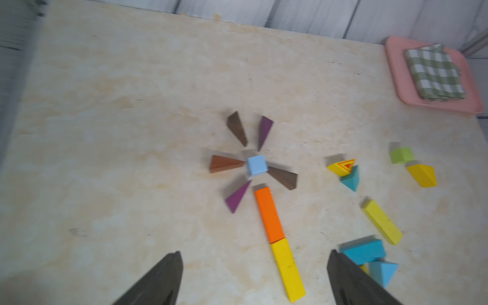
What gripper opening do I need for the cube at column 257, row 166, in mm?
36 mm.

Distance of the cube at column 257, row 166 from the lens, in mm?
306 mm.

